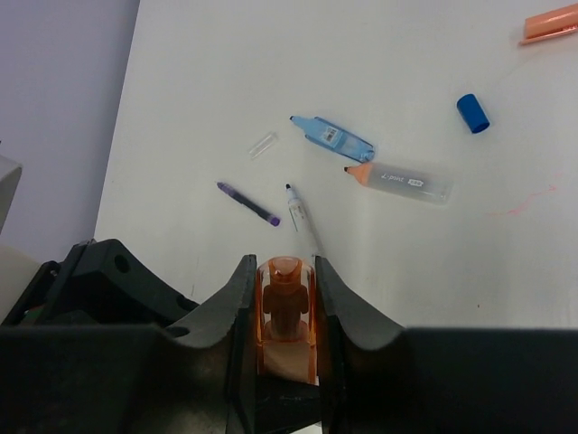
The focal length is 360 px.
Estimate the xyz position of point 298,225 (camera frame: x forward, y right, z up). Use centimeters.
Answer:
(36.8, 0.6, -0.5)

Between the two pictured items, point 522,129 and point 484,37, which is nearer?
point 522,129

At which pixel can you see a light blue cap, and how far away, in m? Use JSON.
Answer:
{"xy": [332, 137], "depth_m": 0.363}

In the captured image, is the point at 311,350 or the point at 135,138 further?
the point at 135,138

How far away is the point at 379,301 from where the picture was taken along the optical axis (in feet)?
1.03

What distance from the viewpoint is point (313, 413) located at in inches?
6.03

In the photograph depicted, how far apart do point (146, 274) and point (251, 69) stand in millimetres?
399

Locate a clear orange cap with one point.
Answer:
(285, 313)

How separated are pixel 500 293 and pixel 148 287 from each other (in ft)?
0.82

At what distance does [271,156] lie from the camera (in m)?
0.42

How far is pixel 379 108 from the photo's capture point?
13.90 inches

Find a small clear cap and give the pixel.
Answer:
(264, 146)

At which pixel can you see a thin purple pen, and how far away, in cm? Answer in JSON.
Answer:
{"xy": [248, 202], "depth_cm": 41.9}

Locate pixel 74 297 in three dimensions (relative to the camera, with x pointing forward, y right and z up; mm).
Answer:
(122, -76, -27)

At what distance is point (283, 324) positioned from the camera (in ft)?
0.45

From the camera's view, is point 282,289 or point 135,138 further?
point 135,138

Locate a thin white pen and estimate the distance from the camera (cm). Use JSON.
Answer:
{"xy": [302, 217], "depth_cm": 36.9}

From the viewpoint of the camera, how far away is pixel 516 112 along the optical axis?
0.928 feet

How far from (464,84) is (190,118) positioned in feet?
1.23

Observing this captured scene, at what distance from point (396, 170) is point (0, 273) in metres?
0.29

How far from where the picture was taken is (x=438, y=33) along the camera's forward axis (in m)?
0.33

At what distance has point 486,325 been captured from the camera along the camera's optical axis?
0.873ft
